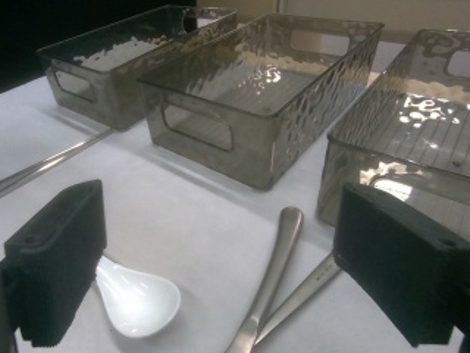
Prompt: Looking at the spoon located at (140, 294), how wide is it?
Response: 4.1 cm

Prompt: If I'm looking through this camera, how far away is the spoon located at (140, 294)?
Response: 21.9 cm

